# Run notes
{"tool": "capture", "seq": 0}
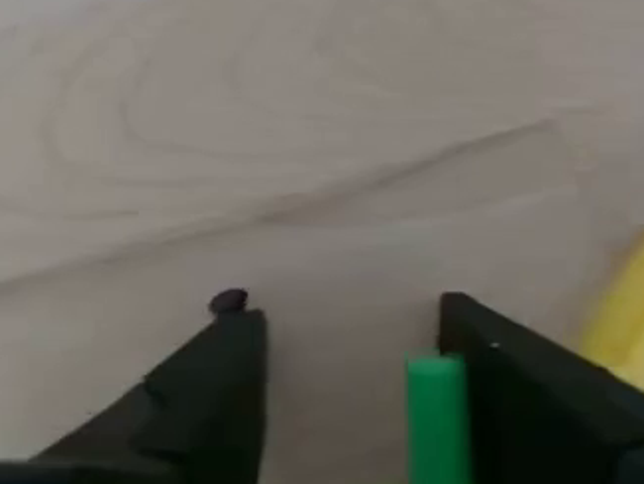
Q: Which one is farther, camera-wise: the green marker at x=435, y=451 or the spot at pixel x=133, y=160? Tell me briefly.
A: I'd go with the spot at pixel x=133, y=160.
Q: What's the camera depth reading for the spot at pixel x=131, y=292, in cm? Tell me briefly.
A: The depth is 10.4 cm.
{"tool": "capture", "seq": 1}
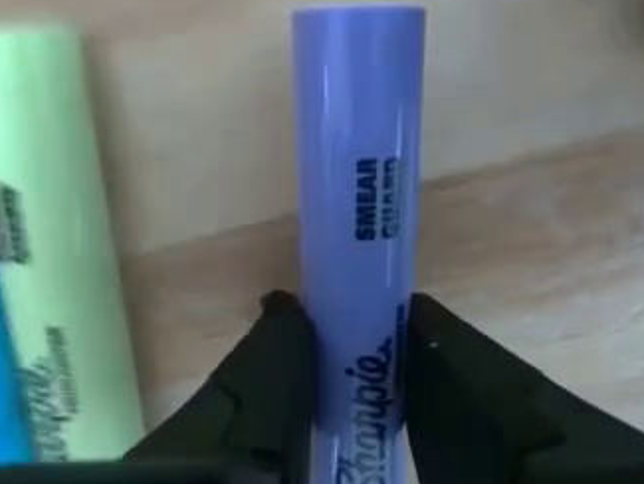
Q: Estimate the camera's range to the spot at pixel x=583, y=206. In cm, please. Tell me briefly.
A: 10.9 cm from the camera.
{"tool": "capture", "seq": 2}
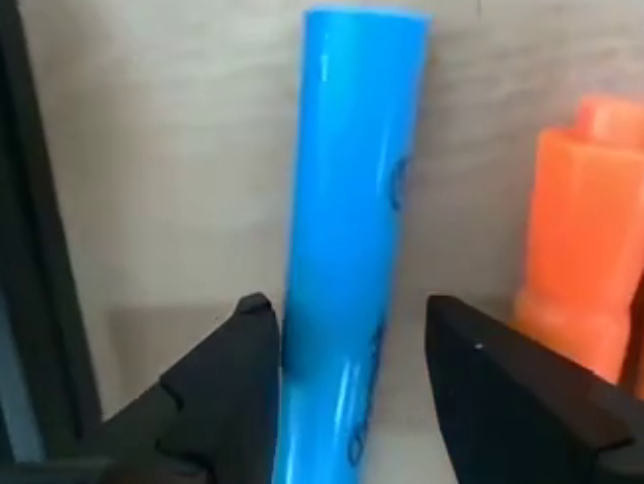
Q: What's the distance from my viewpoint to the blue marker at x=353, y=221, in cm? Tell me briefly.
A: Maybe 9.4 cm.
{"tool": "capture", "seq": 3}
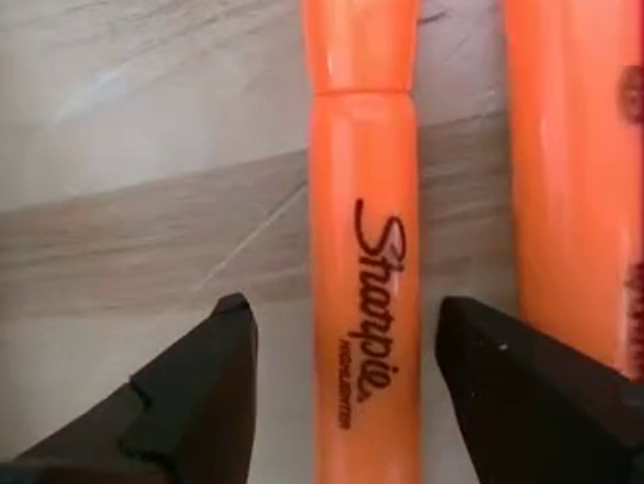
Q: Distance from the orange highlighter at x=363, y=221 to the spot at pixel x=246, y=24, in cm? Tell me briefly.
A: It's about 4.1 cm.
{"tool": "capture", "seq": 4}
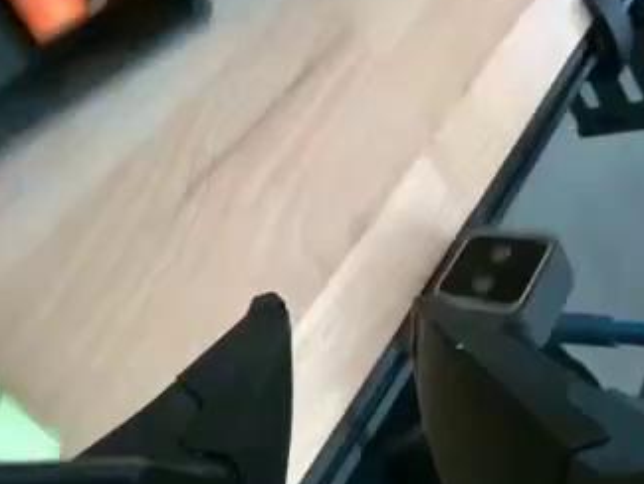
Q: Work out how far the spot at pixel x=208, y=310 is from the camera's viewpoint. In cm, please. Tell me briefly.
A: Roughly 22.5 cm.
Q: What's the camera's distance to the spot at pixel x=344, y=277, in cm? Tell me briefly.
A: Roughly 26.4 cm from the viewpoint.
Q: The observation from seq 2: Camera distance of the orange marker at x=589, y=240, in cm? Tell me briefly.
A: Looks like 8.8 cm.
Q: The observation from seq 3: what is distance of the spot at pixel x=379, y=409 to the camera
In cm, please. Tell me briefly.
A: Roughly 9.7 cm.
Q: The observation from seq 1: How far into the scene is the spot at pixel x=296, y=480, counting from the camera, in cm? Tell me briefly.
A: It's roughly 7.0 cm from the lens.
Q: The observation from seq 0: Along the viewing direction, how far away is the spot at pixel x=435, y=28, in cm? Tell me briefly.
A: 10.9 cm, roughly.
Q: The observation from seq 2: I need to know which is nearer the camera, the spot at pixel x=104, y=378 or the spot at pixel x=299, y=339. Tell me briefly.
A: Going with the spot at pixel x=299, y=339.
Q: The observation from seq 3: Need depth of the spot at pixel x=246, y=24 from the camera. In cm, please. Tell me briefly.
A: Approximately 10.7 cm.
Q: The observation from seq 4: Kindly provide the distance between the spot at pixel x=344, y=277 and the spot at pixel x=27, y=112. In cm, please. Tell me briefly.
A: They're about 14.7 cm apart.
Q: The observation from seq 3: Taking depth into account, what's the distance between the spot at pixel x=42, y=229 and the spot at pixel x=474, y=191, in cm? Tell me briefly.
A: Roughly 8.0 cm.
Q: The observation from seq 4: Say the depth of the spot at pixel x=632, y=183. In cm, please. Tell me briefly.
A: It's about 191.3 cm away.
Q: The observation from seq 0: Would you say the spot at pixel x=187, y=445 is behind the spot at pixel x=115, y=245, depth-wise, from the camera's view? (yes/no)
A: No.
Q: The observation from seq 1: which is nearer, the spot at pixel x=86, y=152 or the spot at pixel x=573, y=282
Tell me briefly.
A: That's the spot at pixel x=86, y=152.
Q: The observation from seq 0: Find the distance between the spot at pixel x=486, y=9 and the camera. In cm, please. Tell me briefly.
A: It's roughly 10.9 cm from the lens.
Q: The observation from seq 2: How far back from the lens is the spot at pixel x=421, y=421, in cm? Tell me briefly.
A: About 12.3 cm.
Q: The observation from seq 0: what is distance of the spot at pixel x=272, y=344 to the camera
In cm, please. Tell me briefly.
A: Looks like 10.3 cm.
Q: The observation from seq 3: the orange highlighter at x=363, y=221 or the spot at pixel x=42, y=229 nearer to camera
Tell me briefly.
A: The nearer one is the orange highlighter at x=363, y=221.
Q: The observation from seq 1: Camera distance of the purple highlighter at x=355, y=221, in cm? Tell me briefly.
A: Roughly 8.2 cm from the viewpoint.
